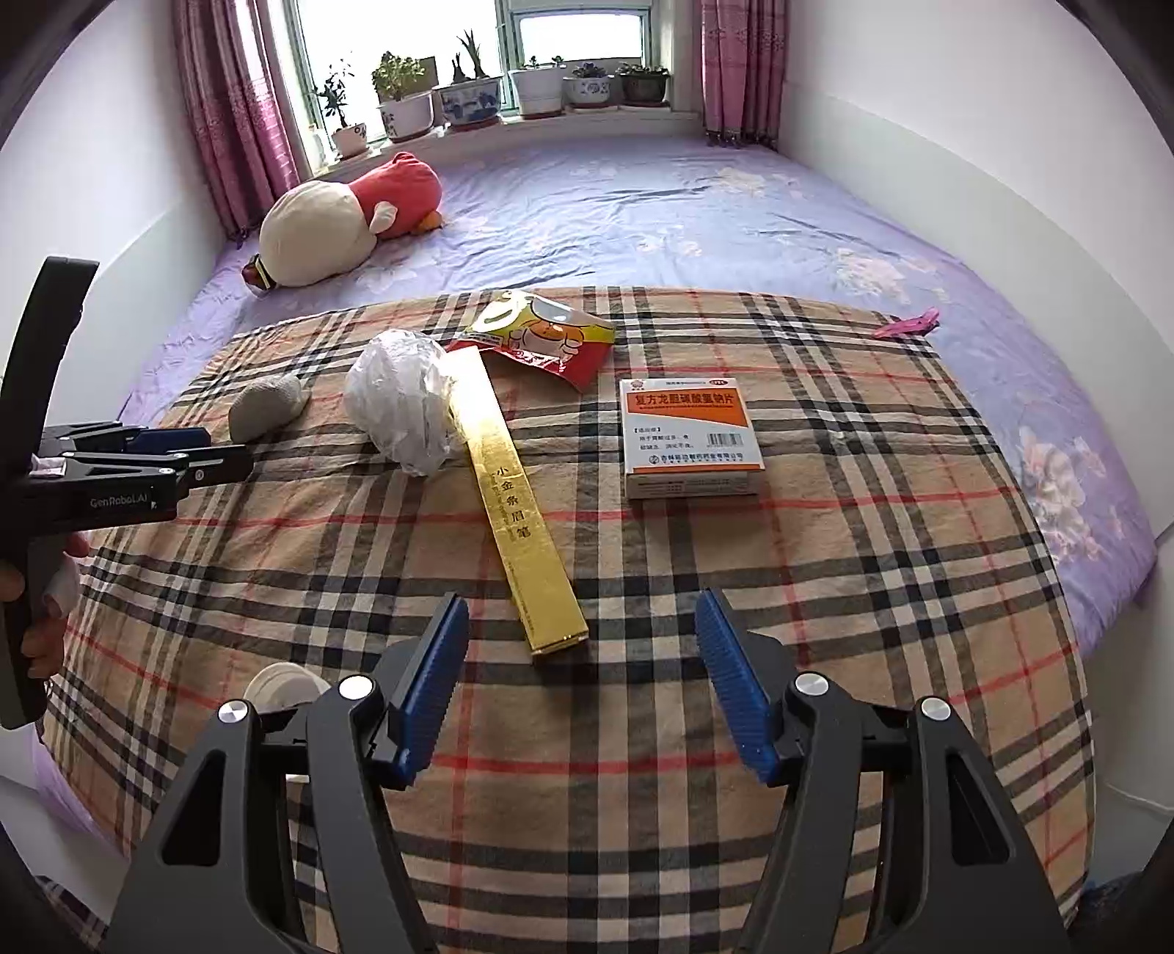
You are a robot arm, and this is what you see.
A robot ignoring depth compares the image sizes of the plush toy located at column 345, row 221 and the pink clip located at column 910, row 323. Would it underestimate or overestimate the true size of the plush toy located at column 345, row 221 relative to the pink clip located at column 910, row 323? -> Underestimate.
Tapping the pink clip located at column 910, row 323 on its right side as the camera sees it: will that move the pink clip located at column 910, row 323 away from the plush toy located at column 345, row 221? -> No.
Sweeping sideways from the photo's centre, which direction gets you to the edge without ever passing the plush toy located at column 345, row 221, left or right? -> Right.
